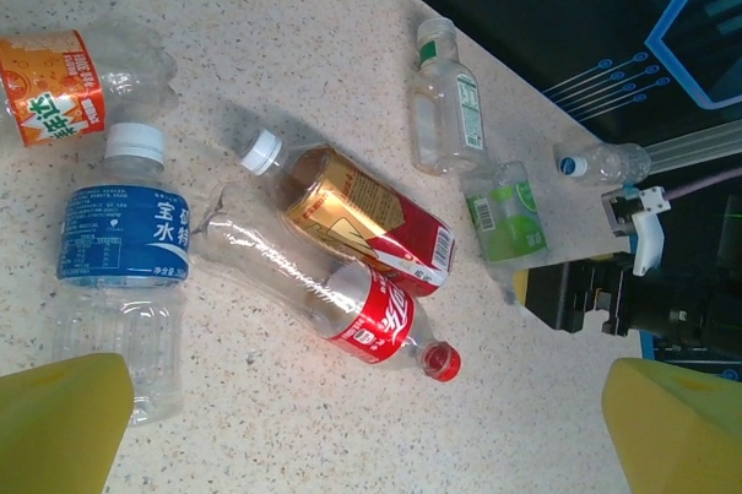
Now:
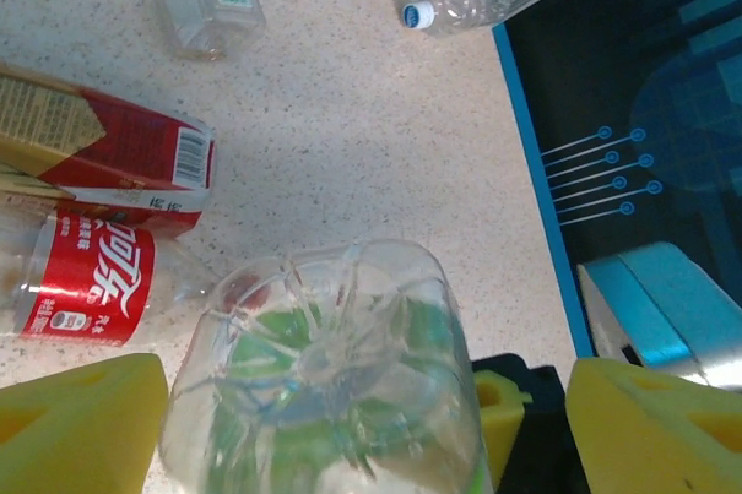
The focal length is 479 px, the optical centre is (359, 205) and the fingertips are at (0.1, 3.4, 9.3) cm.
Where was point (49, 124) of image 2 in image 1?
[381, 210]
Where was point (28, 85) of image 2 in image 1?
[374, 183]
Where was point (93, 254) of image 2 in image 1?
[387, 298]
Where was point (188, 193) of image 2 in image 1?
[437, 271]
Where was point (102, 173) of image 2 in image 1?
[398, 246]
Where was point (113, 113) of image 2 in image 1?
[409, 210]
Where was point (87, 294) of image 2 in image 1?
[379, 323]
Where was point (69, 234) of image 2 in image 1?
[376, 281]
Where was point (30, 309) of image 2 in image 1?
[350, 322]
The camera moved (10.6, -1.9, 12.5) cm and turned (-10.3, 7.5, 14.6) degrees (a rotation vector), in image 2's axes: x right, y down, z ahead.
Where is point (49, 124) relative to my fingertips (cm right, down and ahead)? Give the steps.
Match in image 1: (381, 210)
Lens distortion: small
Corrected for the turn = (381, 210) rotated by (10.3, -7.5, -14.6) degrees = (308, 126)
Shift in x = 308 - 49 = 259 px
Pixels from centre = 308 - 359 = -51 px
Depth = (focal length * move right - pixels from centre * move ahead) / shift = (479 * 10.6 - (-51) * 12.5) / 259 = (5077.4 - (-637.5)) / 259 = 5714.9 / 259 = 22.1 cm
Right of the camera ~ -14.5 cm
Down from the camera ~ -3.8 cm
From the fingertips = (right, down, depth) - fingertips = (-14.5, -3.8, 22.1) - (0.1, 3.4, 9.3) = (-14.6, -7.2, 12.8) cm
Would closing now pinch that exact spot? no
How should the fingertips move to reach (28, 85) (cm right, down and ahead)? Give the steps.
Match in image 1: (374, 183)
Lens distortion: small
Corrected for the turn = (374, 183) rotated by (10.3, -7.5, -14.6) degrees = (294, 100)
Shift in x = 294 - 28 = 266 px
Pixels from centre = 294 - 359 = -65 px
Depth = (focal length * move right - pixels from centre * move ahead) / shift = (479 * 10.6 - (-65) * 12.5) / 266 = (5077.4 - (-812.5)) / 266 = 5889.9 / 266 = 22.1 cm
Right of the camera ~ -15.5 cm
Down from the camera ~ -5.6 cm
From the fingertips = (right, down, depth) - fingertips = (-15.5, -5.6, 22.1) - (0.1, 3.4, 9.3) = (-15.6, -9.0, 12.8) cm
Would closing now pinch that exact spot? no
